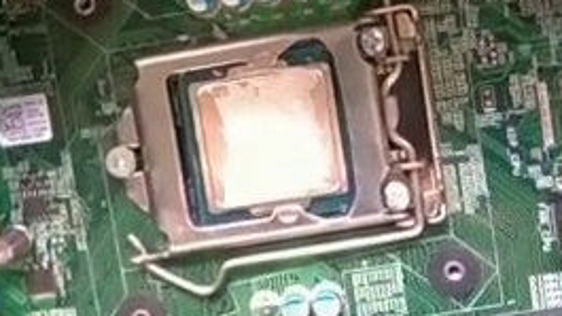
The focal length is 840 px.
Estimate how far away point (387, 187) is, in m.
0.194
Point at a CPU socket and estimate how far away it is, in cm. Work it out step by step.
Pixel: (289, 145)
Edges: (125, 186), (433, 122)
Apparent size = sqrt((433 - 125)^2 + (186 - 122)^2) = 315 px
True size ≈ 7.3 cm
Depth = focal length * true size / apparent size = 840 * 7.3 / 315 = 19.5 cm
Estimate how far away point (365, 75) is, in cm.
19.0
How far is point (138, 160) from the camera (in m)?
0.195
